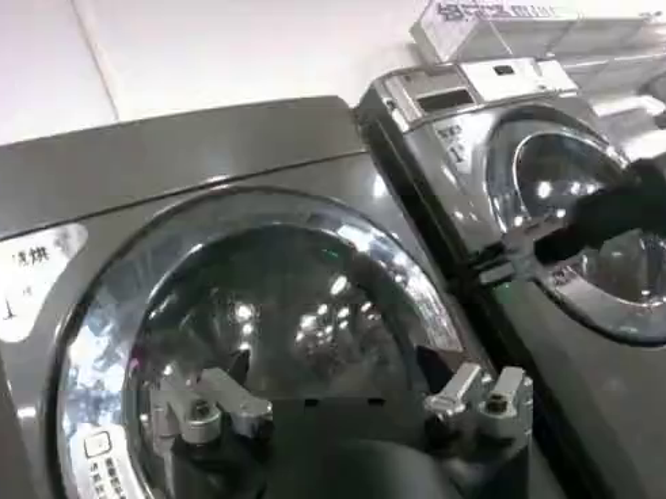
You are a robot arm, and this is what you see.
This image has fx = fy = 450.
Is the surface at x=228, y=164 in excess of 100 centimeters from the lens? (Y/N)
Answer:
N.
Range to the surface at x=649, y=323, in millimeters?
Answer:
The distance from the camera to the surface at x=649, y=323 is 828 millimeters.
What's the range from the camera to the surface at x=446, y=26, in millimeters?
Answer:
Measured from the camera, the surface at x=446, y=26 is 2255 millimeters away.
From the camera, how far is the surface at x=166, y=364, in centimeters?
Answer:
In camera coordinates, the surface at x=166, y=364 has a depth of 53.6 centimeters.
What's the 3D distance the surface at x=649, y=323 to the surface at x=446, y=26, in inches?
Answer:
The vector from the surface at x=649, y=323 to the surface at x=446, y=26 has a length of 74.6 inches.
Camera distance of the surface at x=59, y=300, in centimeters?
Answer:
Seen from the camera, the surface at x=59, y=300 lies at a depth of 51.5 centimeters.
